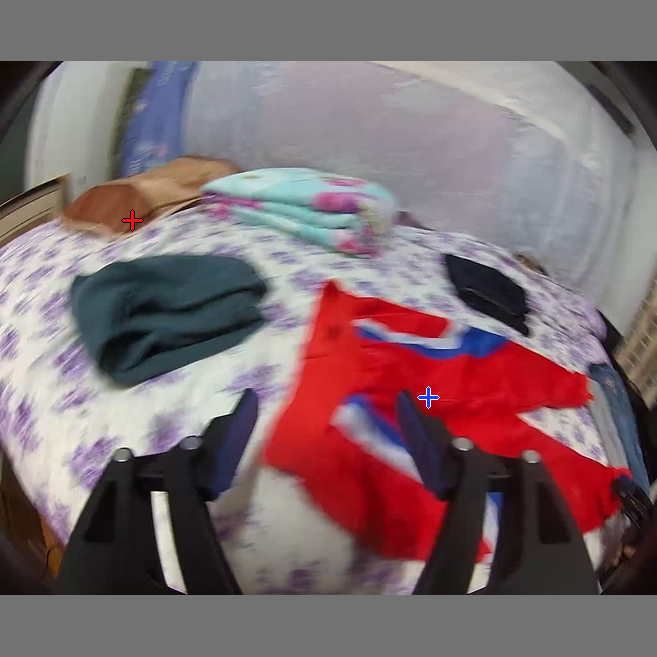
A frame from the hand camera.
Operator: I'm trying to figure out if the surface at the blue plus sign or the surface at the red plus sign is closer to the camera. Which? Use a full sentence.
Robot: Looking at the surface at the blue plus sign and the surface at the red plus sign, the camera sits closer to the surface at the blue plus sign.
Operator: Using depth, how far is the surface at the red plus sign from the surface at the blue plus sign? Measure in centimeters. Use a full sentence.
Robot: Measured in 3D, the distance from the surface at the red plus sign to the surface at the blue plus sign is 58.3 centimeters.
